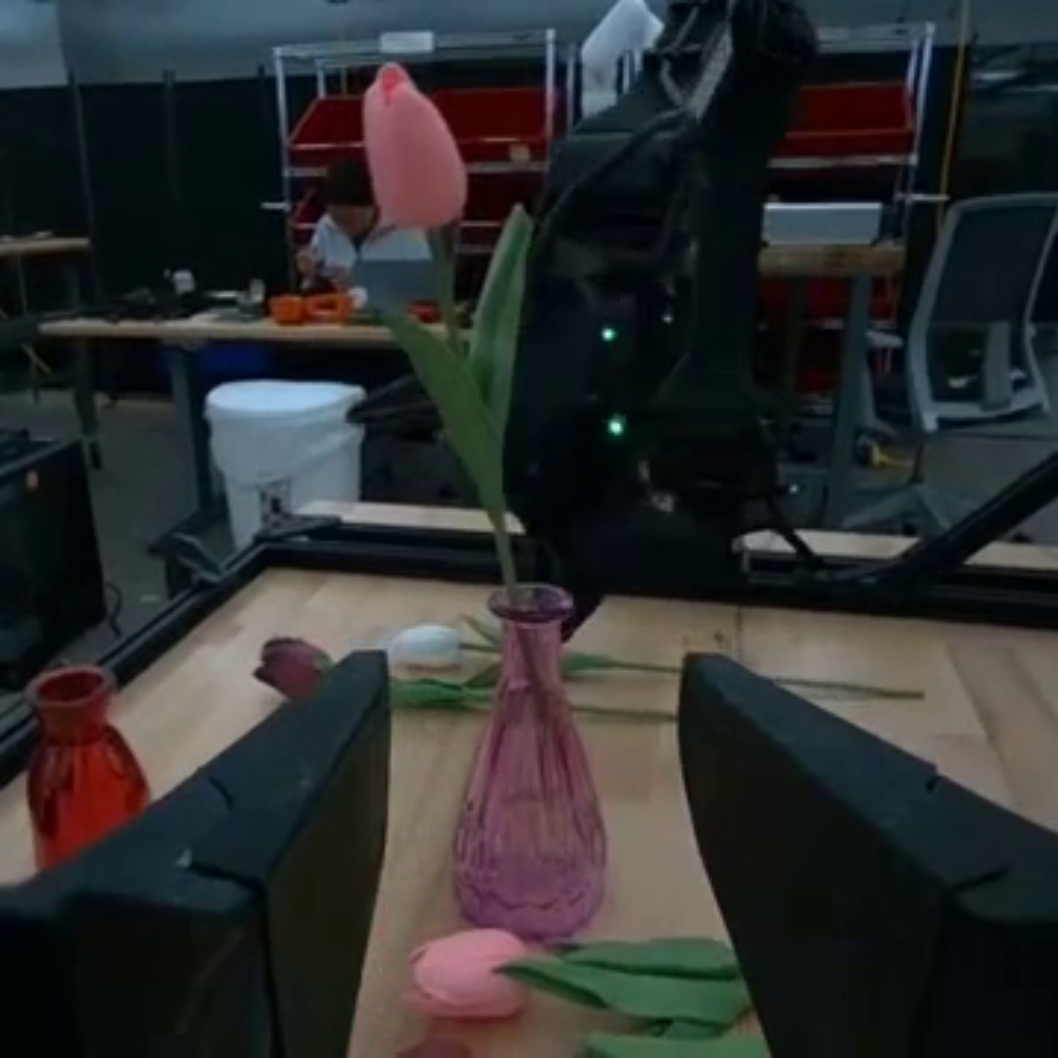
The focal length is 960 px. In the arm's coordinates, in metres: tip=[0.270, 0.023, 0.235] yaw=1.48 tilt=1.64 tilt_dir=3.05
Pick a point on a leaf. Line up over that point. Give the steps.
Leaf: at (648, 997)
Going straight down, the gripper lands: below the picture
Error right in the picture ≈ 0.063 m
Error up in the picture ≈ 0.201 m
Picture right, in the arm's axes = (cos(yaw), sin(yaw)) = (cos(1.48), sin(1.48)) = (0.091, 0.996)
Picture up, in the arm's axes = (-sin(yaw), cos(yaw)) = (-0.996, 0.091)
Move = error right × picture right + error up × picture up = 0.063 × (0.091, 0.996) + 0.201 × (-0.996, 0.091) = (-0.194, 0.081) m
Target = tip + move = (0.270, 0.023) + (-0.194, 0.081) = (0.076, 0.104) m
Distance to move = √((-0.194)² + 0.081²) = 0.210 m
Already lined up (within 0.02 m)? 0.210 ≥ 0.02, so no
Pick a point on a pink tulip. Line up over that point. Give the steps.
Pink tulip: at (418, 177)
Going straight down, the gripper lands: below the picture
Error right in the picture ≈ -0.026 m
Error up in the picture ≈ 0.241 m
Picture right, in the arm's axes = (cos(yaw), sin(yaw)) = (cos(1.48), sin(1.48)) = (0.091, 0.996)
Picture up, in the arm's axes = (-sin(yaw), cos(yaw)) = (-0.996, 0.091)
Move = error right × picture right + error up × picture up = -0.026 × (0.091, 0.996) + 0.241 × (-0.996, 0.091) = (-0.242, -0.004) m
Target = tip + move = (0.270, 0.023) + (-0.242, -0.004) = (0.028, 0.019) m
Distance to move = √((-0.242)² + (-0.004)²) = 0.242 m
Already lined up (within 0.02 m)? 0.242 ≥ 0.02, so no
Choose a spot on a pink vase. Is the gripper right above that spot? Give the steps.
Pink vase: at (530, 833)
Going straight down, the gripper lands: below the picture
Error right in the picture ≈ 0.021 m
Error up in the picture ≈ 0.263 m
Picture right, in the arm's axes = (cos(yaw), sin(yaw)) = (cos(1.48), sin(1.48)) = (0.091, 0.996)
Picture up, in the arm's axes = (-sin(yaw), cos(yaw)) = (-0.996, 0.091)
Move = error right × picture right + error up × picture up = 0.021 × (0.091, 0.996) + 0.263 × (-0.996, 0.091) = (-0.260, 0.045) m
Target = tip + move = (0.270, 0.023) + (-0.260, 0.045) = (0.010, 0.068) m
Distance to move = √((-0.260)² + 0.045²) = 0.264 m
Lined up (within 0.02 m)? 0.264 ≥ 0.02, so no
